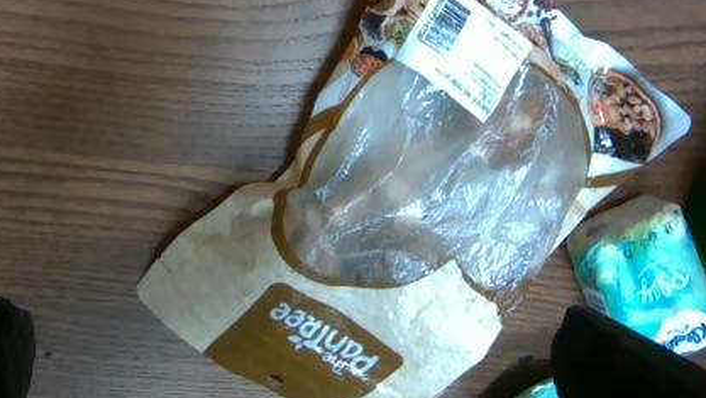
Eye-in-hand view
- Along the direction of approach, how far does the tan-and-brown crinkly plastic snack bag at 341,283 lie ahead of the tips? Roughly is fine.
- about 10 cm
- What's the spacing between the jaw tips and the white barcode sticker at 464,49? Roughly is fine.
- about 16 cm
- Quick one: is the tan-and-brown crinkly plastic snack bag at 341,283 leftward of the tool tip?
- no
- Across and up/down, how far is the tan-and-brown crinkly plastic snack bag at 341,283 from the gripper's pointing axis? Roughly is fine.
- 2 cm right and 8 cm down
